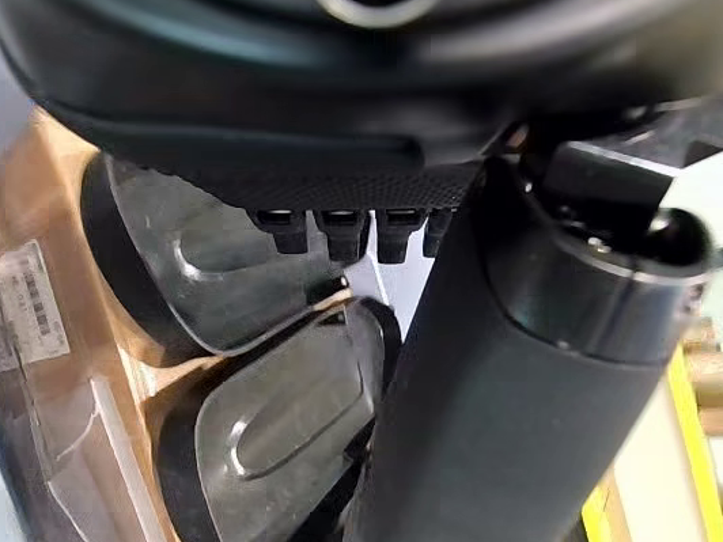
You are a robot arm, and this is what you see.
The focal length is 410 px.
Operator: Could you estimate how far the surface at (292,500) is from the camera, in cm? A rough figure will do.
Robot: 29 centimetres
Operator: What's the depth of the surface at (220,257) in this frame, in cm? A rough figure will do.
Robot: 31 centimetres
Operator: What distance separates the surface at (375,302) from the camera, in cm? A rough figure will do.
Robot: 44 centimetres
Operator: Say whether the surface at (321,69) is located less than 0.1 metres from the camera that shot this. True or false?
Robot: true
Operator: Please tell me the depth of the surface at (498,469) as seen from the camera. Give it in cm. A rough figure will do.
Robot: 6 centimetres
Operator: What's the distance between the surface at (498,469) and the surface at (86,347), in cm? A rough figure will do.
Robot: 30 centimetres
